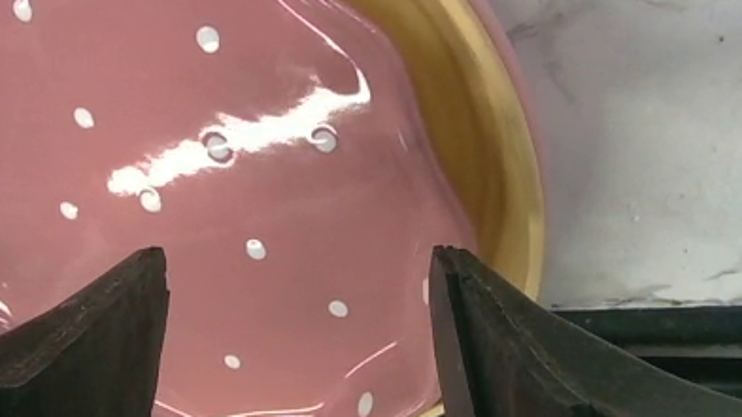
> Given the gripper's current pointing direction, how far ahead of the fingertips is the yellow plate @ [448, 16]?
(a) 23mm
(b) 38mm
b
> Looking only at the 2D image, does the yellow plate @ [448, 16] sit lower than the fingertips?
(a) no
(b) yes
a
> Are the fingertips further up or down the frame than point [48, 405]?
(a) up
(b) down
a
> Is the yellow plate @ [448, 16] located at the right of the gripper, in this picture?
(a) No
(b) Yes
b
